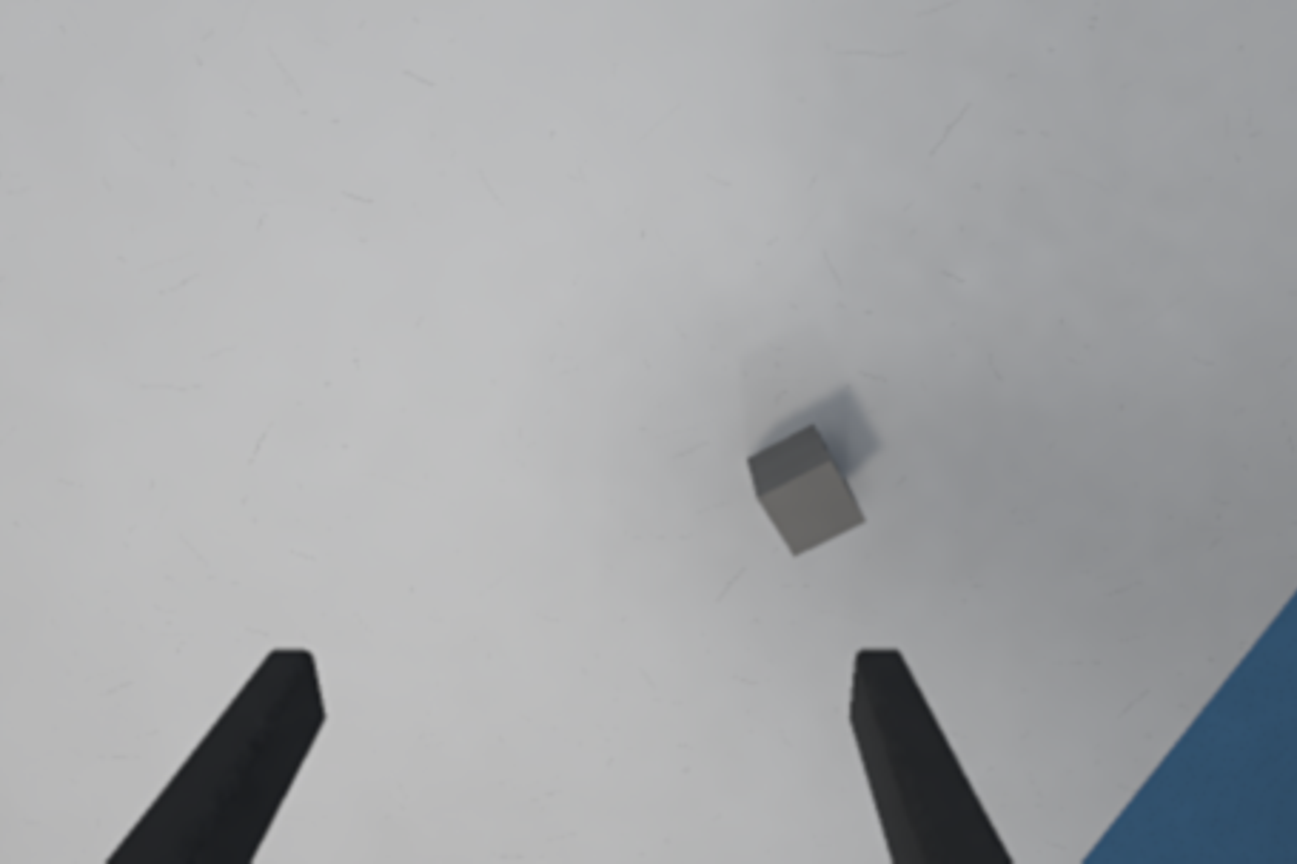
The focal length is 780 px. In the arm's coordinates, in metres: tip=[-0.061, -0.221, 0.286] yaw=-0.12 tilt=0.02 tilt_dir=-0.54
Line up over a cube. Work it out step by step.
Cube: at (805, 491)
Spot straight below the gripper: (622, 283)
Error right in the picture ≈ 0.065 m
Error up in the picture ≈ -0.070 m
Picture right, in the arm's axes = (cos(yaw), sin(yaw)) = (cos(-0.12), sin(-0.12)) = (0.993, -0.120)
Picture up, in the arm's axes = (-sin(yaw), cos(yaw)) = (0.120, 0.993)
Move = error right * picture right + error up * picture up = 0.065 * (0.993, -0.120) + (-0.070) * (0.120, 0.993) = (0.056, -0.077) m
Target = tip + move = (-0.061, -0.221) + (0.056, -0.077) = (-0.005, -0.298) m
Distance to move = sqrt(0.056^2 + (-0.077)^2) = 0.095 m
Lined up before moving (within 0.02 m)? 0.095 >= 0.02, so no
